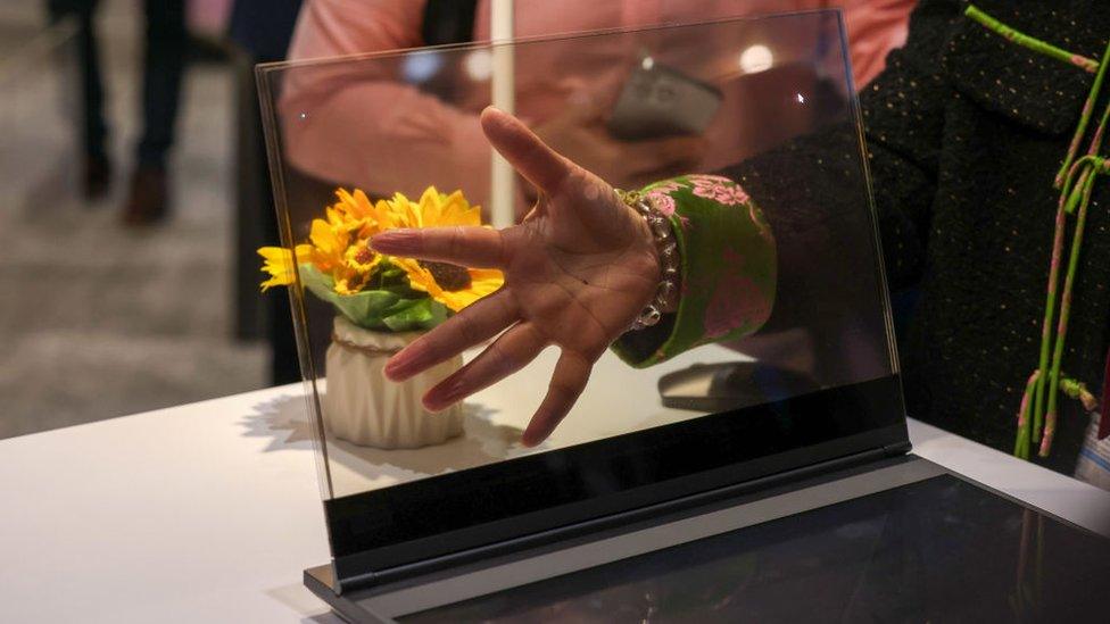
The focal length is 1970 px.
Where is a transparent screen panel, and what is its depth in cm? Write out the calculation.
Position in the image: (629, 143)
Edge pixels: (297, 280), (870, 207)
Size in the image = sqrt((870 - 297)^2 + (280 - 207)^2) = 578 px
Real size: about 37.3 cm
Depth = focal length * real size / size in the image = 1970 * 37.3 / 578 = 127.1 cm
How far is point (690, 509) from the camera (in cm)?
125.4
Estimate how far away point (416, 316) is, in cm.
127.0
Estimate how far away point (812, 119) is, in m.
1.348
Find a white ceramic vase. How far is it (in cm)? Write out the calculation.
Position in the image: (380, 396)
Edge pixels: (328, 348), (442, 442)
Size in the image = sqrt((442 - 328)^2 + (442 - 348)^2) = 148 px
Real size: about 9.2 cm
Depth = focal length * real size / size in the image = 1970 * 9.2 / 148 = 122.5 cm
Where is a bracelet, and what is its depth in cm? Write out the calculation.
Position in the image: (663, 255)
Edge pixels: (638, 191), (659, 321)
Size in the image = sqrt((659 - 638)^2 + (321 - 191)^2) = 132 px
Real size: about 8.4 cm
Depth = focal length * real size / size in the image = 1970 * 8.4 / 132 = 125.4 cm
